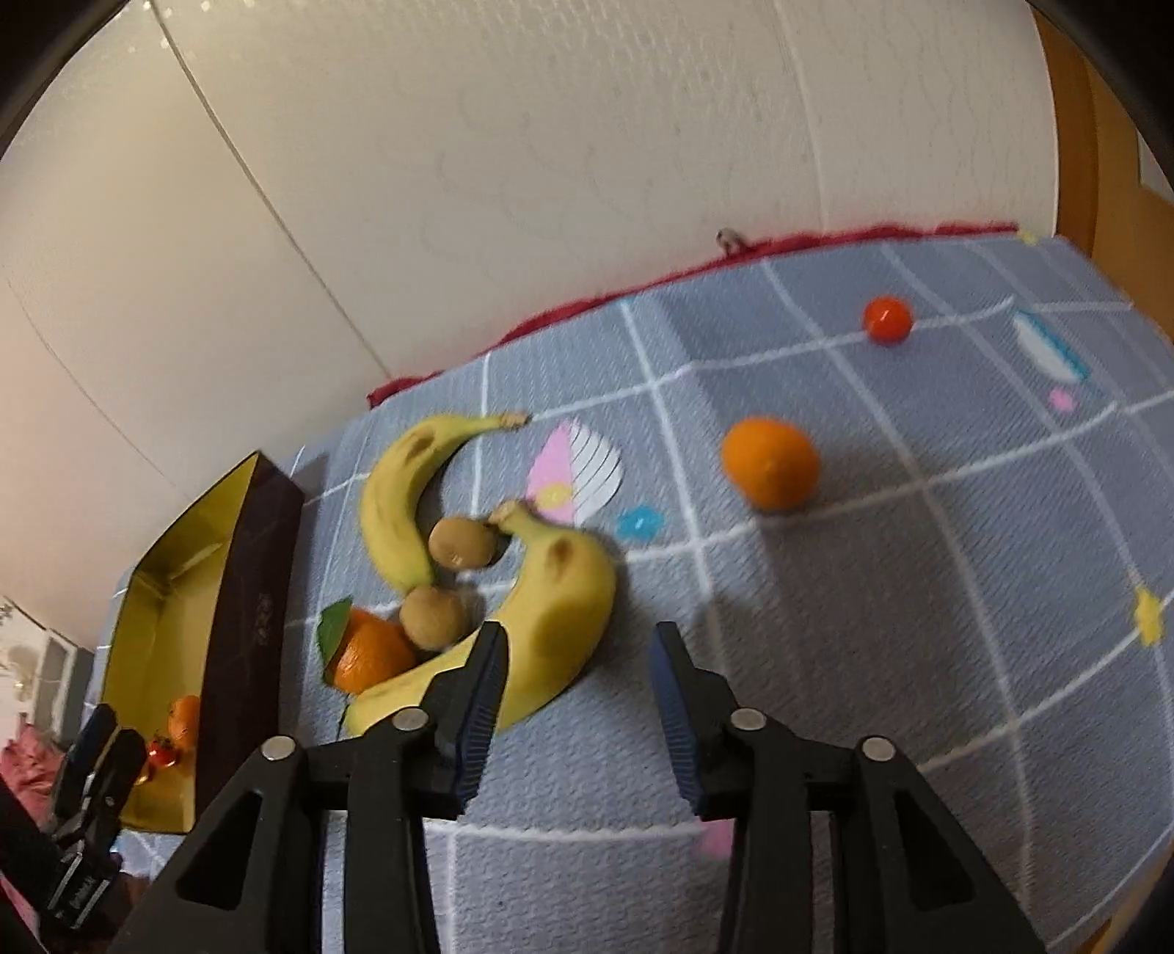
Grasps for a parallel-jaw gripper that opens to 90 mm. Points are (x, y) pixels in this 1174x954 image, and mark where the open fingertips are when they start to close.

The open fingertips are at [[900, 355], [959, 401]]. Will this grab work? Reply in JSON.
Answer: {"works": false, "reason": "misses"}

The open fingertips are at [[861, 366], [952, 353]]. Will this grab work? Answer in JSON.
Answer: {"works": false, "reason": "misses"}

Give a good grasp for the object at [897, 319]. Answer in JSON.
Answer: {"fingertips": [[850, 329], [922, 332]]}

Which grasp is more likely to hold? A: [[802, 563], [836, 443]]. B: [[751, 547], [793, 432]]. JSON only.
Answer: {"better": "B", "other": "slips"}

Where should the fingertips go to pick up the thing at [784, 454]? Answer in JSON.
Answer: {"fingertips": [[718, 542], [807, 429]]}

